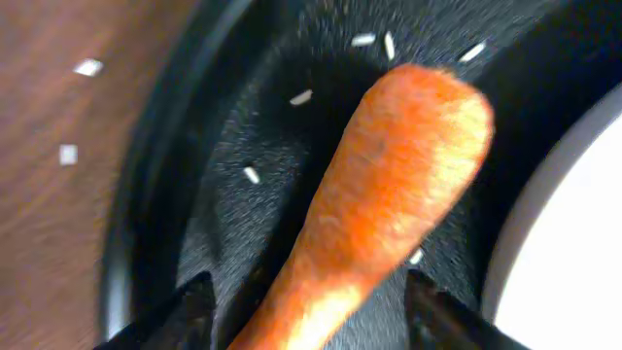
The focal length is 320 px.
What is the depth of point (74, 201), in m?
0.106
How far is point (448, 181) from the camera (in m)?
0.071
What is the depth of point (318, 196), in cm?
8.6
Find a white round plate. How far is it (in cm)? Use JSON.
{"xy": [573, 254], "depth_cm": 10.4}
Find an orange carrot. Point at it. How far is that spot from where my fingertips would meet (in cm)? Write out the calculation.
Where the fingertips would meet: at (308, 287), depth ≈ 9.5 cm
Orange carrot: at (389, 185), depth ≈ 7.2 cm
Forward = object depth - fingertip depth = 7.2 - 9.5 = -2.3 cm
Right of the fingertips ≈ 1.9 cm
Down from the fingertips ≈ -3.1 cm
Total distance = √(forward² + right² + down²) = √((-2.3)² + 1.9² + (-3.1)²) = 4.3 cm
